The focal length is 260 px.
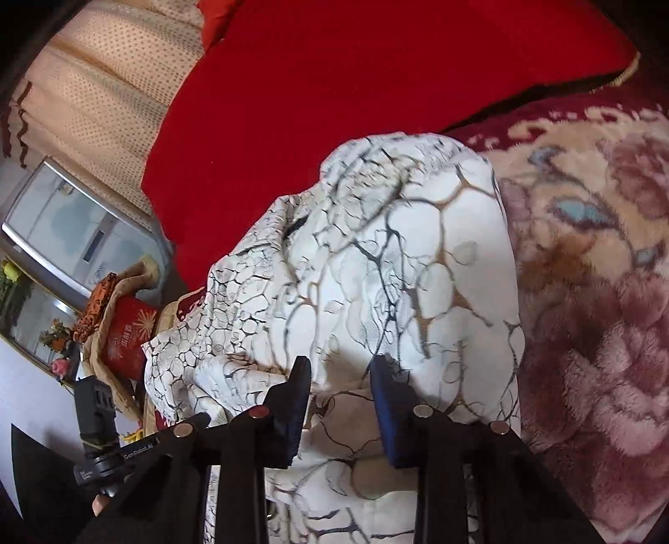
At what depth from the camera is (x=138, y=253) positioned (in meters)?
1.03

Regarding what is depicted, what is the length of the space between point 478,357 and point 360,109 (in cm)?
35.8

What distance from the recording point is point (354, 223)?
0.17 m

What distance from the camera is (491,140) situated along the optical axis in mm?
190

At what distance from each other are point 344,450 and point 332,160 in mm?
250

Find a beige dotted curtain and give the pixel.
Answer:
(96, 84)

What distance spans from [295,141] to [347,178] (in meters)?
0.24

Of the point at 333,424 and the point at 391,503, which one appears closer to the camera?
the point at 391,503

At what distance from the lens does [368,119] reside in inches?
11.76

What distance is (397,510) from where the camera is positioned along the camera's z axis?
0.08m

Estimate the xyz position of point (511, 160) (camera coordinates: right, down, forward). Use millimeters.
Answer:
(150, -116, 163)

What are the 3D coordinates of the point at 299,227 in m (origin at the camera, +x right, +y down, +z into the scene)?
(-0.049, -0.082, 0.309)

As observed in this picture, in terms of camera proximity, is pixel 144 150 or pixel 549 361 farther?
pixel 144 150

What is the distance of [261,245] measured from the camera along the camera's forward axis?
1.095 ft

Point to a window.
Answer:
[63, 226]

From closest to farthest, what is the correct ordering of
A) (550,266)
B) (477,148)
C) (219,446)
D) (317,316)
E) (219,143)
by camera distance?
1. (219,446)
2. (550,266)
3. (317,316)
4. (477,148)
5. (219,143)

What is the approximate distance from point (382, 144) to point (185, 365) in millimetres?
362

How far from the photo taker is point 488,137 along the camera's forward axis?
0.20 m

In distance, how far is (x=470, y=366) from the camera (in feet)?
0.28
